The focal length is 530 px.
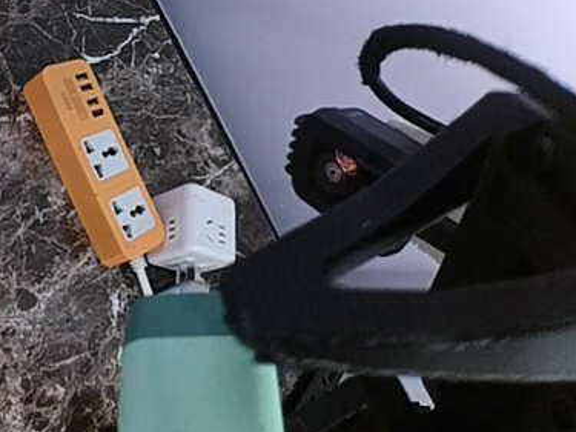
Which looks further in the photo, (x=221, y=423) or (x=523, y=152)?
(x=523, y=152)

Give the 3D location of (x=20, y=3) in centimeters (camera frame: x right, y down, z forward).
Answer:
(-21.8, -17.5, 37.1)

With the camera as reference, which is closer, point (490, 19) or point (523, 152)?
point (523, 152)

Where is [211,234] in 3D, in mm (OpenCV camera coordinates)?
(-60, 15, 413)

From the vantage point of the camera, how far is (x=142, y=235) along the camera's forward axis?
0.387 metres

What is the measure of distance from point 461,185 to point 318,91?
1.582 feet

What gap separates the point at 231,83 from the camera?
60.3cm

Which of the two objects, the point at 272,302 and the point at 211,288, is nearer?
the point at 272,302

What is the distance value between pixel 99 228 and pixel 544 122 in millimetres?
335

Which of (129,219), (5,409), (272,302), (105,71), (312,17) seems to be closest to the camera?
(272,302)

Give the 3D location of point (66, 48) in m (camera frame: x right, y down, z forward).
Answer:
(-0.186, -0.142, 0.404)

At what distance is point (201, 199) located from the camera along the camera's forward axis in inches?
16.34

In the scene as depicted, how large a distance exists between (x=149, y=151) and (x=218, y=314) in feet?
1.282

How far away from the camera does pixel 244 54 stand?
0.580 m

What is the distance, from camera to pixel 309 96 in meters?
0.571

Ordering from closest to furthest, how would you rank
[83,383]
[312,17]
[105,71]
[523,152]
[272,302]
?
[272,302], [523,152], [83,383], [105,71], [312,17]

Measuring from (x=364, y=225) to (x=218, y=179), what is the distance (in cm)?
45.6

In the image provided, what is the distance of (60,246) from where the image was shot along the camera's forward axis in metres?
0.359

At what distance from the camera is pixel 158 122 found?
0.478 m

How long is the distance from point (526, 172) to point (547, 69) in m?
0.442

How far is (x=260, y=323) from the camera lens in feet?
0.230

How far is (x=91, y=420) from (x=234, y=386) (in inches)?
12.41

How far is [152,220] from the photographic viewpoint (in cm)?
40.1
